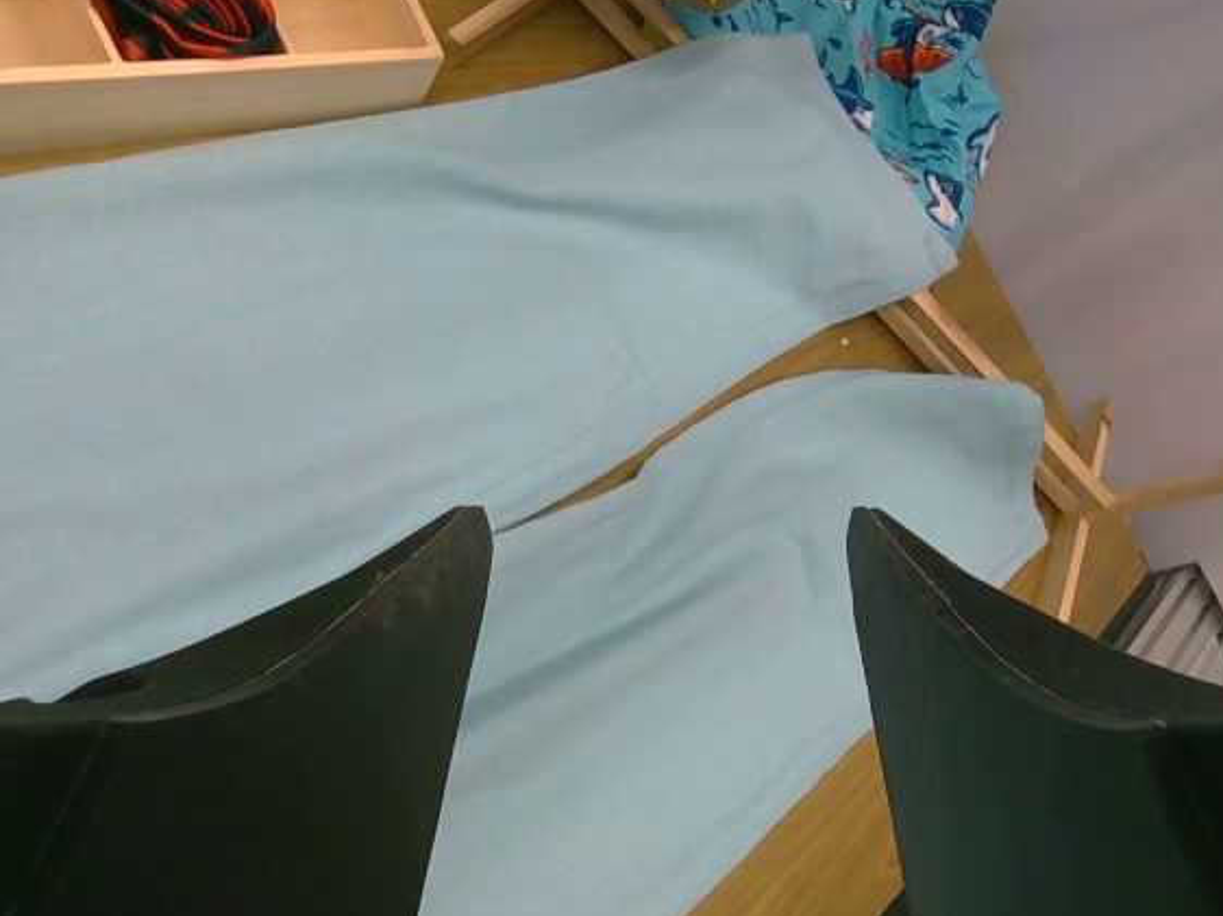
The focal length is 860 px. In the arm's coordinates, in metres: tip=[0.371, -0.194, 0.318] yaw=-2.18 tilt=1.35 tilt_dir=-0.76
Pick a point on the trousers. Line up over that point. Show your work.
Trousers: at (327, 299)
Where the gripper would land: (318, 693)
Error right in the image ≈ -0.030 m
Error up in the image ≈ 0.189 m
Image right, in the arm's axes = (cos(yaw), sin(yaw)) = (cos(-2.18), sin(-2.18)) = (-0.572, -0.820)
Image up, in the arm's axes = (-sin(yaw), cos(yaw)) = (0.820, -0.572)
Move = error right × image right + error up × image up = -0.030 × (-0.572, -0.820) + 0.189 × (0.820, -0.572) = (0.172, -0.084) m
Target = tip + move = (0.371, -0.194) + (0.172, -0.084) = (0.543, -0.278) m
Length of the move = √(0.172² + (-0.084)²) = 0.191 m
Already lined up (within 0.02 m)? 0.191 ≥ 0.02, so no
